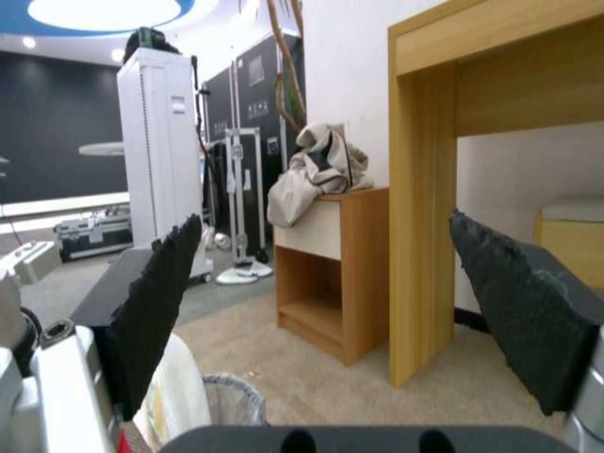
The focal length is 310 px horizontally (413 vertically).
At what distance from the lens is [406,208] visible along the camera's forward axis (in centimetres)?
90.1

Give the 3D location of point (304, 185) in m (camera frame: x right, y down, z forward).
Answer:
(0.010, -0.109, 1.058)

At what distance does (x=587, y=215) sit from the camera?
2.402 feet

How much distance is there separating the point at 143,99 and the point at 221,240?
129.0 cm

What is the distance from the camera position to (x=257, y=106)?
2.79 meters

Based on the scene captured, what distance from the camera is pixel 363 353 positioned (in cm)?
108.1

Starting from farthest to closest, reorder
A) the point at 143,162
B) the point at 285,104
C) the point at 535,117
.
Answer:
the point at 285,104 > the point at 143,162 > the point at 535,117

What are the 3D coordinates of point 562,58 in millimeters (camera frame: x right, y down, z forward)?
(738, -360, 861)

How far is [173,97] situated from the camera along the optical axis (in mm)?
1764

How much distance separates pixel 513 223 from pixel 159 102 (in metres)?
1.74

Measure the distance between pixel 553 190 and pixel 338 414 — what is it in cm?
87.0

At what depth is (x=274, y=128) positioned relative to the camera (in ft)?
8.63

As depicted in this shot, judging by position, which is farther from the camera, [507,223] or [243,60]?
[243,60]

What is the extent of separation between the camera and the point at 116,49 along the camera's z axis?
5503 mm

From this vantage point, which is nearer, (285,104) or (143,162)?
(143,162)

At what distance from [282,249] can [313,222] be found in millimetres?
262

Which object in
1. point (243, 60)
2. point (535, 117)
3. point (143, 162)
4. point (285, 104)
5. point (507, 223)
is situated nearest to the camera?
point (535, 117)

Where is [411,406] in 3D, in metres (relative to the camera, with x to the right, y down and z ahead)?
(0.305, 0.371, 0.848)

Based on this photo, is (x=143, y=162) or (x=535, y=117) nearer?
(x=535, y=117)

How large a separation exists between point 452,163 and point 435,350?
1.633 ft

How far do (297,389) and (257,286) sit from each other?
849 millimetres

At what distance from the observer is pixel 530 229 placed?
1035 mm

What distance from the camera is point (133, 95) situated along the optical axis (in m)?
1.78
